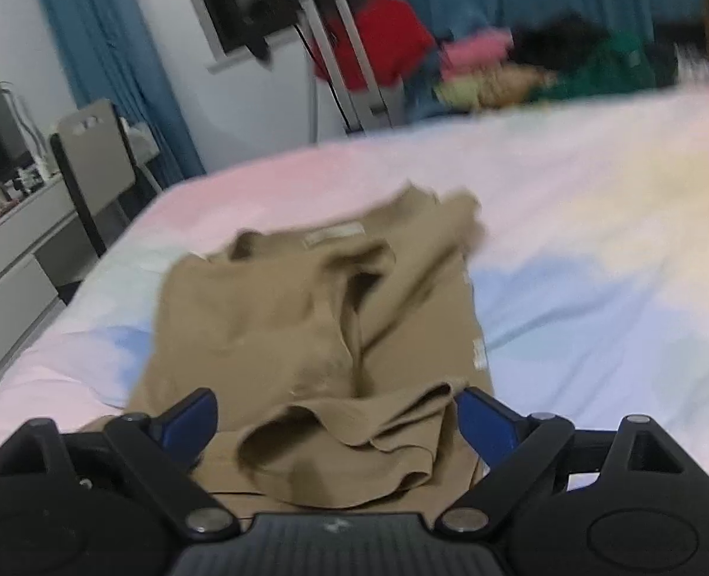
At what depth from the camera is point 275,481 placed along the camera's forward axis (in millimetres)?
207

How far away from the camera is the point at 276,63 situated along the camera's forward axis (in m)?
1.596

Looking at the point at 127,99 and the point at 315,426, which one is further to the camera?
the point at 127,99

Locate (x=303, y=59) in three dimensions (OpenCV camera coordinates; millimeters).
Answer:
(-195, -912, 1565)

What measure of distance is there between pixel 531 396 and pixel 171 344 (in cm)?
27.4

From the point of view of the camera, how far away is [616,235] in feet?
1.035

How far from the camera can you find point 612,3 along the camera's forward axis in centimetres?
110.8

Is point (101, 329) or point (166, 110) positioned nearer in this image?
point (101, 329)

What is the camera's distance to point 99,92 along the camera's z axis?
1643mm

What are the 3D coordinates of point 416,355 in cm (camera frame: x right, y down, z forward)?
(4.0, 4.3, 27.5)

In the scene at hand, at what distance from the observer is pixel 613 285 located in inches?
10.93

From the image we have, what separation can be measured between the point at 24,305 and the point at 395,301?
1.266 metres

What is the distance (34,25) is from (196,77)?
0.925 meters

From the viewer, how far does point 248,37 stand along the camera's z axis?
5.138 feet

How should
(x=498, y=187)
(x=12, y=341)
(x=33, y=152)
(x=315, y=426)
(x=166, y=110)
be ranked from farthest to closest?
(x=166, y=110) → (x=33, y=152) → (x=12, y=341) → (x=498, y=187) → (x=315, y=426)

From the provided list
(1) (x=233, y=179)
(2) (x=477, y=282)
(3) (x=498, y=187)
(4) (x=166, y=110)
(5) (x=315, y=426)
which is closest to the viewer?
(5) (x=315, y=426)

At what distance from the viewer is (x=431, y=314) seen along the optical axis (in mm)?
297

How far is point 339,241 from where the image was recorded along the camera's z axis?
38.0 centimetres

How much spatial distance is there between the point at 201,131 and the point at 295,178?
1495mm

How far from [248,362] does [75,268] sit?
1.559 m

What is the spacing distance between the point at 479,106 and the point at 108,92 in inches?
63.83

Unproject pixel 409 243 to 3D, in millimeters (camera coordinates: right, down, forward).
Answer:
(43, -36, 344)

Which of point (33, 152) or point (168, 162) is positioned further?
point (168, 162)
